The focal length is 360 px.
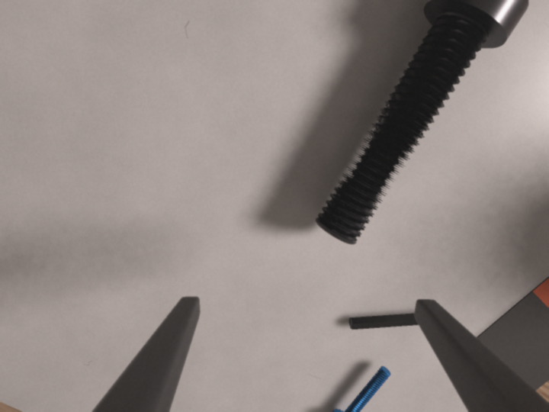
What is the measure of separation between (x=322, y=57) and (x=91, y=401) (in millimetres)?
201

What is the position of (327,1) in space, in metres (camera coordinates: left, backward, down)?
(-0.020, -0.137, -0.079)

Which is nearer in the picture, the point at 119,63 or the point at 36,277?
the point at 119,63

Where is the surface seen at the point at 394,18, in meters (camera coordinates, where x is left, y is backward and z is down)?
(-0.047, -0.140, -0.074)

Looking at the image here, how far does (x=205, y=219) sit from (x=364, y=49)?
9.7 cm

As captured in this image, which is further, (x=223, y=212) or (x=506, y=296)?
(x=506, y=296)

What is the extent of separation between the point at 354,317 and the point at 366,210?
0.218 feet

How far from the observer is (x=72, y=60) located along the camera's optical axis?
0.138 meters

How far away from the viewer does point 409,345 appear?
186 mm

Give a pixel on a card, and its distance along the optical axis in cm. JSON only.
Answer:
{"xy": [524, 336], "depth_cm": 18.8}

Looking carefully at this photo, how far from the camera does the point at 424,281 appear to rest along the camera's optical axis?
175 mm

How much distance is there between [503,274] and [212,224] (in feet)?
0.476

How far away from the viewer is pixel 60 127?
145 millimetres

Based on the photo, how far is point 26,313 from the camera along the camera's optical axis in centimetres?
16.7

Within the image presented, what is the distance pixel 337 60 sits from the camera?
0.471 feet

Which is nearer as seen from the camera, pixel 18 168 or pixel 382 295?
pixel 18 168

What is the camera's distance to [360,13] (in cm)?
13.9

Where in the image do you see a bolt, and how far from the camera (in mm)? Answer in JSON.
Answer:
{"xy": [417, 103], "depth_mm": 127}

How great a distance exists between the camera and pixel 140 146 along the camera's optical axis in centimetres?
14.9
